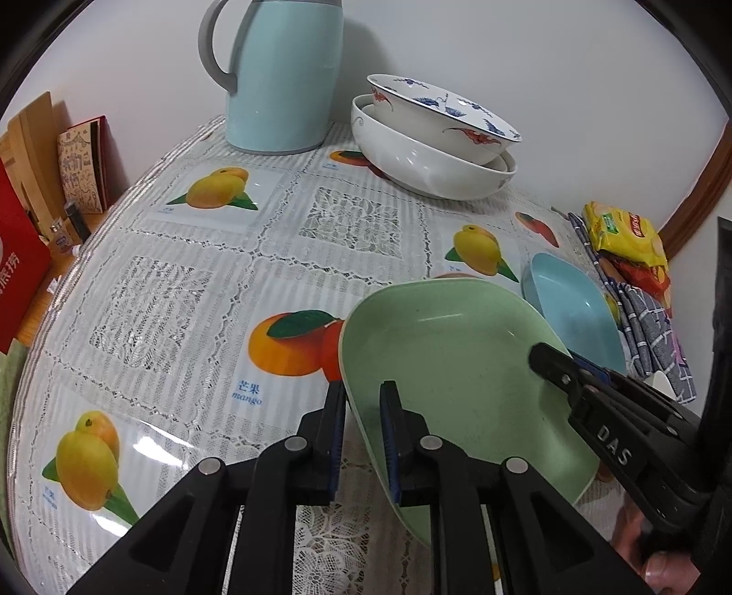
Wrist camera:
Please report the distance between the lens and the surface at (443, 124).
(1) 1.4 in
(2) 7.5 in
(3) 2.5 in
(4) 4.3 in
(2)
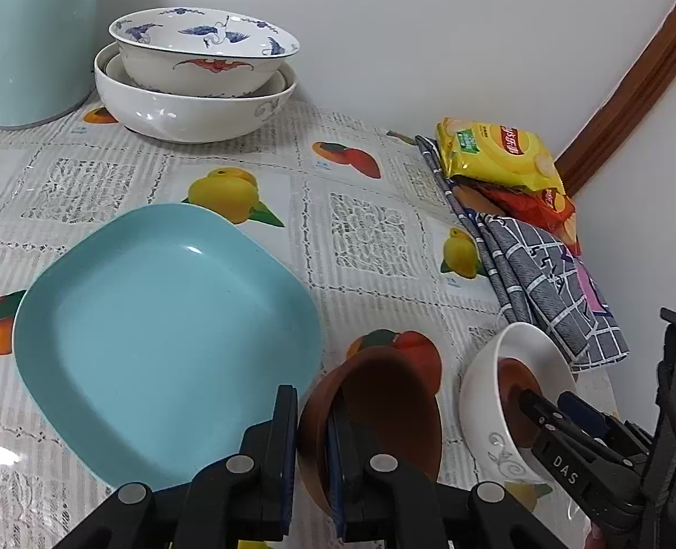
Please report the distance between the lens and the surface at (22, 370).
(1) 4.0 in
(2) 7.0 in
(1)
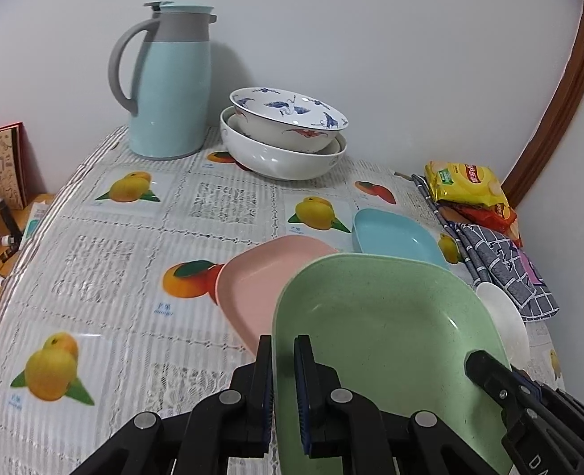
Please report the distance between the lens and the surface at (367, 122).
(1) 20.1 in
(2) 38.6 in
(1)
